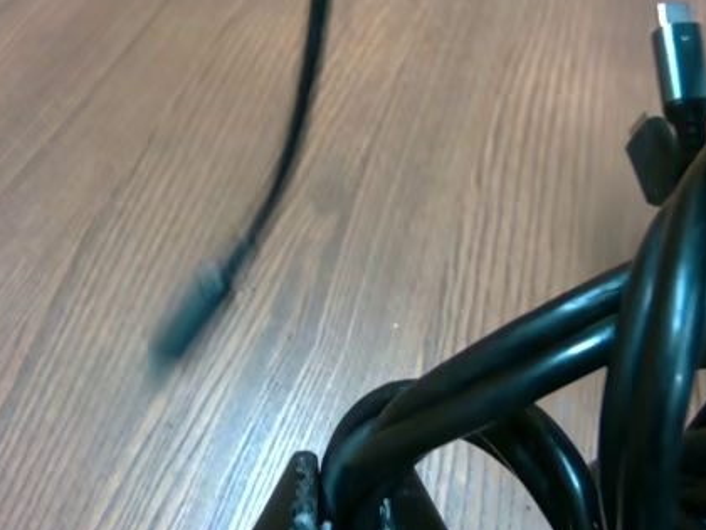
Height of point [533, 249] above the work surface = 0 mm
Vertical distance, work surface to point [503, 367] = 272 mm
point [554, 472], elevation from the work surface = 252 mm
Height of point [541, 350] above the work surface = 274 mm
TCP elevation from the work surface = 245 mm
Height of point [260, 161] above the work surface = 0 mm
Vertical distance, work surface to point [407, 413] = 263 mm
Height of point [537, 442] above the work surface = 253 mm
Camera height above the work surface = 344 mm
